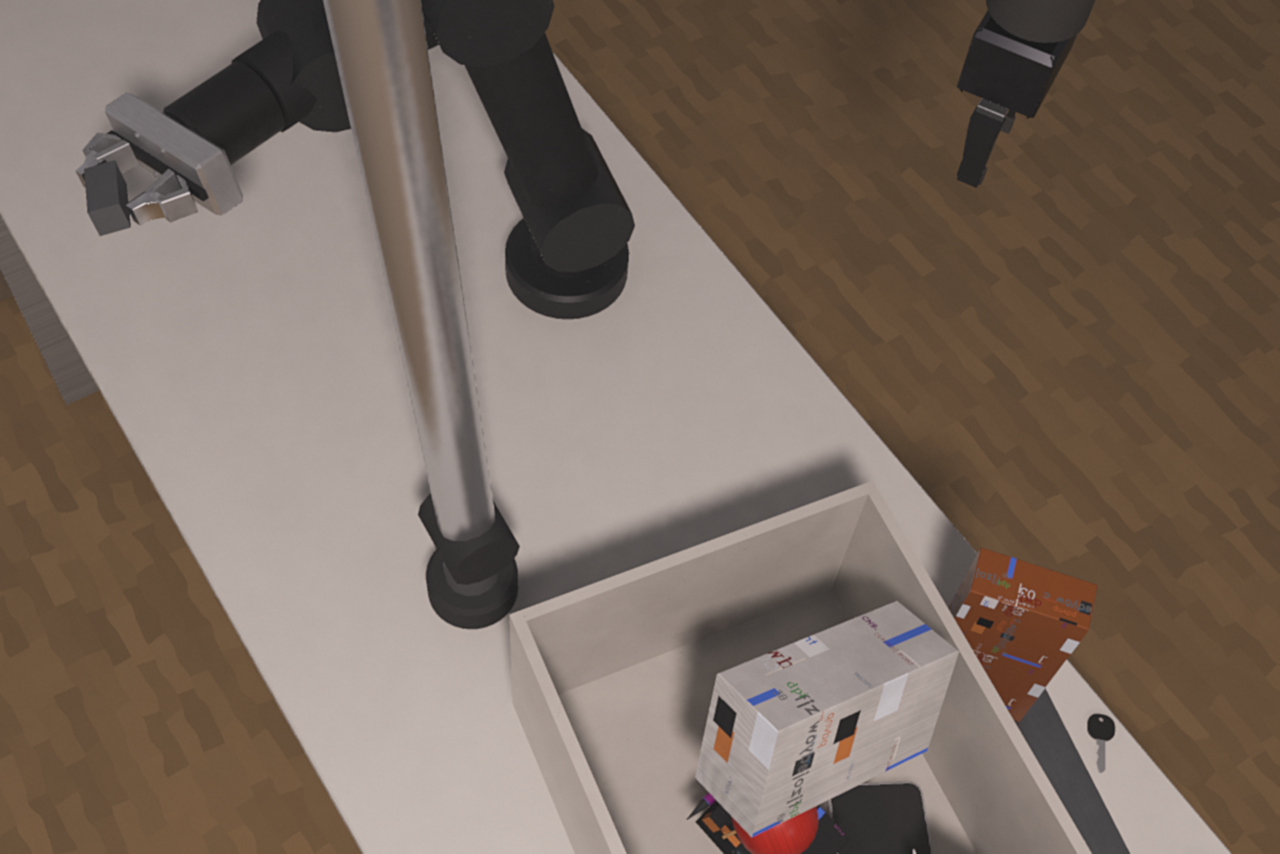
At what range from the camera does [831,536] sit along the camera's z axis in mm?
1206

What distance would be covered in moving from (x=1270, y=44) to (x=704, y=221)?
113.3cm

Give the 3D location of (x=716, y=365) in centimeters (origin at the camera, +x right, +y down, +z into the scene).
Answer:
(7.2, -5.8, 142.6)

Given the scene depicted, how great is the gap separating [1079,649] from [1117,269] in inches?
26.89

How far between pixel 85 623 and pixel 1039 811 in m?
1.389

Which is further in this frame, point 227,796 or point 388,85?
point 227,796

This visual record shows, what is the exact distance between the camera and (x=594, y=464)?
1.361 m

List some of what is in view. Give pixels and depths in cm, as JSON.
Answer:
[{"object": "box", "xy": [1021, 623], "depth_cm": 112.1}]

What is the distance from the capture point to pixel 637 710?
4.062 ft

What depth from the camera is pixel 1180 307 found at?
2404 millimetres

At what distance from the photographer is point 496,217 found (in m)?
1.504

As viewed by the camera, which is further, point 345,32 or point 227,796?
point 227,796

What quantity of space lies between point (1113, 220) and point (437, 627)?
1627 millimetres

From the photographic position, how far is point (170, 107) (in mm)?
1174

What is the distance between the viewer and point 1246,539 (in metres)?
2.187

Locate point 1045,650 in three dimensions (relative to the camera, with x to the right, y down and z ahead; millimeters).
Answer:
(305, 168, 1142)

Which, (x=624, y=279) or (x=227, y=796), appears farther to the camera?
(x=227, y=796)

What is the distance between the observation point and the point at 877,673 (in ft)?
3.338
